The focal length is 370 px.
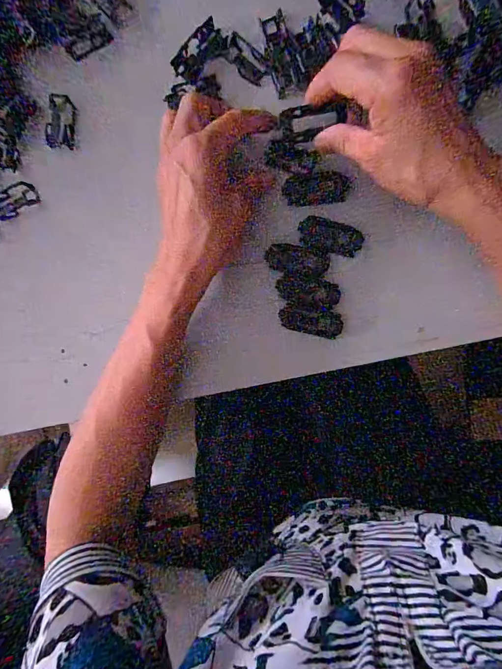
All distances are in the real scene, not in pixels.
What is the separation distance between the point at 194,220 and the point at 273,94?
0.14 metres

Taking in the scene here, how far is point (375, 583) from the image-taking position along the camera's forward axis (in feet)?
0.76

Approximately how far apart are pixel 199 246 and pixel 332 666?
0.828 feet

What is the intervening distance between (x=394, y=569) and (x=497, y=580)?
55 mm

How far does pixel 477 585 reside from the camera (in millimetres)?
219

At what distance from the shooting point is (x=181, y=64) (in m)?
0.30

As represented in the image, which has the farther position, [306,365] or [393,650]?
[306,365]

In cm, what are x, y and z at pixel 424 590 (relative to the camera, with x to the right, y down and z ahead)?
(10.2, 15.1, 22.2)

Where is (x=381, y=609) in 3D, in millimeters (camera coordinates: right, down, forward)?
(77, 162, 221)

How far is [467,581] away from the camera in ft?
0.73

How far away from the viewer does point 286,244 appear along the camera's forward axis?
30.1 centimetres

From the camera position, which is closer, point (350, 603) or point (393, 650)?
point (393, 650)

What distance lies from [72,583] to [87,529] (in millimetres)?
30

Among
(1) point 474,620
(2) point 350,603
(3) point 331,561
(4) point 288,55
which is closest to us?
(1) point 474,620

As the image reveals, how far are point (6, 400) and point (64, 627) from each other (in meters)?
0.34

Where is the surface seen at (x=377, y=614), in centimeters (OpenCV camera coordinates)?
(7.4, 16.3, 21.9)

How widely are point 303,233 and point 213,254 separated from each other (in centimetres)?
8.0

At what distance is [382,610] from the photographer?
0.22 meters

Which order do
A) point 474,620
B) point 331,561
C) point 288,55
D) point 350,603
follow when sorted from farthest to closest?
point 288,55, point 331,561, point 350,603, point 474,620

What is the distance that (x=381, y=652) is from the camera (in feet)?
0.66

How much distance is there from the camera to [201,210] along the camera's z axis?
247 mm

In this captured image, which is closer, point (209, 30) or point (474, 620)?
point (474, 620)

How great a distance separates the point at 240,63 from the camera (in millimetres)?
300
